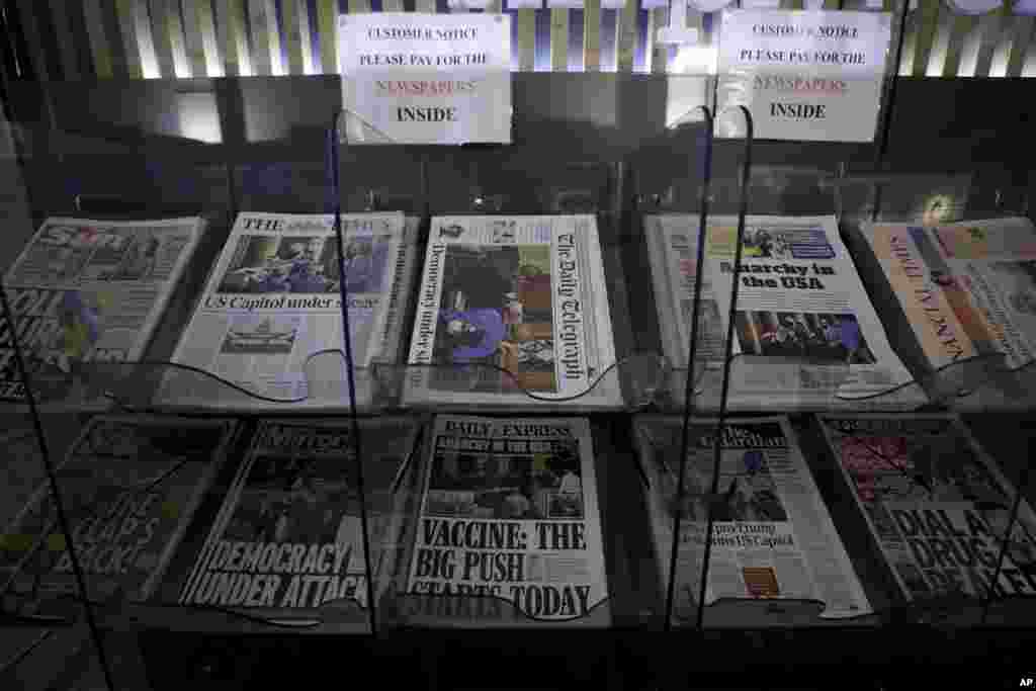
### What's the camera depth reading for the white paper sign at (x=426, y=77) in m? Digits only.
1.99

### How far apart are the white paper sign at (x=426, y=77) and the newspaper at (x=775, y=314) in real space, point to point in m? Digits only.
0.70

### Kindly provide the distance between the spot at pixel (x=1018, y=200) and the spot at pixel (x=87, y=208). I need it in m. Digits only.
1.50

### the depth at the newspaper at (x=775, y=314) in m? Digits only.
1.74

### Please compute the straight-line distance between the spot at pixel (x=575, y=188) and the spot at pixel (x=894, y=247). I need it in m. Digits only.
0.53

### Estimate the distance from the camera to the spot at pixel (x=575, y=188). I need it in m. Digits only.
2.05

